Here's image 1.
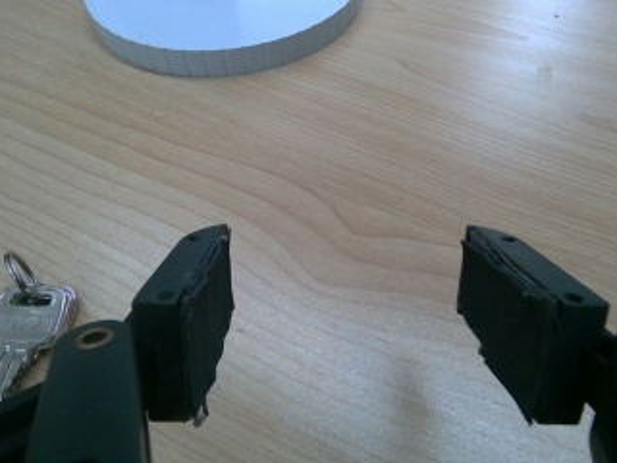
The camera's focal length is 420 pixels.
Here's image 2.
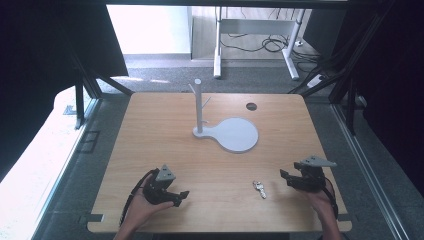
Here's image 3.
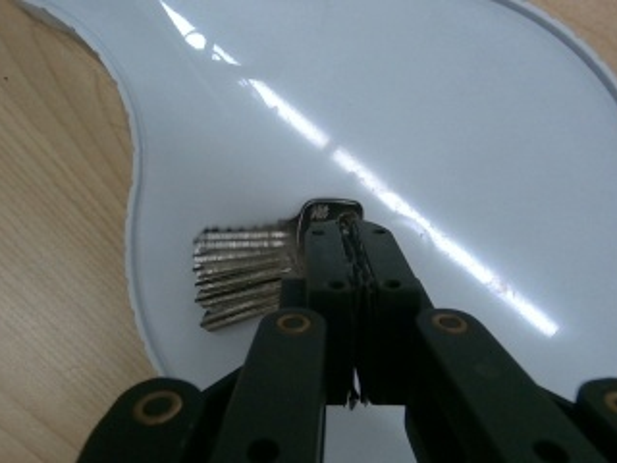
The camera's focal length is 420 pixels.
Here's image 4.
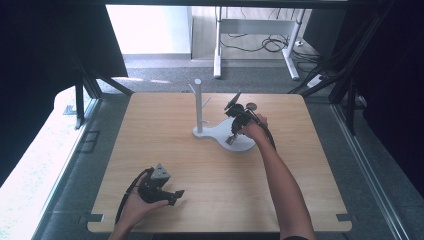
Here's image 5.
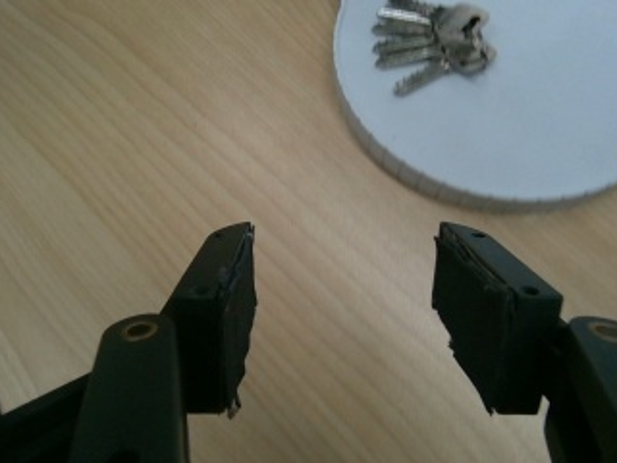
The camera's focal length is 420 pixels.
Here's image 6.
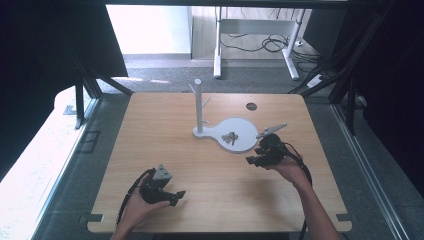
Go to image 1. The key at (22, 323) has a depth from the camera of 14 centimetres.
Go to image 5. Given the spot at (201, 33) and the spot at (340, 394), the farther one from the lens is the spot at (201, 33).
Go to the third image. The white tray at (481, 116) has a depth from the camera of 13 centimetres.
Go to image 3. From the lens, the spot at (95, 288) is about 14 centimetres away.
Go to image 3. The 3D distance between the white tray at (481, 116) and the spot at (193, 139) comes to 9 centimetres.
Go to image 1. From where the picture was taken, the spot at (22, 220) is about 17 centimetres away.
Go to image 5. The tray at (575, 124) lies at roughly 19 centimetres from the camera.
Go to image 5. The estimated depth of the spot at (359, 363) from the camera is 18 centimetres.
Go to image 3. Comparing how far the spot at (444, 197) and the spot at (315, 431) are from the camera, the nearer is the spot at (315, 431).
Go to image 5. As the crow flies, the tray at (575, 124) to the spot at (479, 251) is 14 centimetres.
